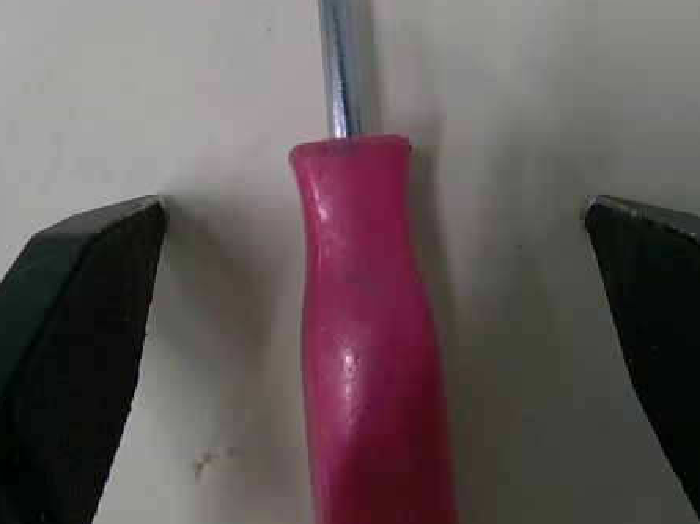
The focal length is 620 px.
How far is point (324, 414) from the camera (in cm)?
8.5
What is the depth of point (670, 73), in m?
0.101
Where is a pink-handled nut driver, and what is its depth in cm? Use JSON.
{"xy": [368, 343], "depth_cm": 8.4}
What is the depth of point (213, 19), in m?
0.104
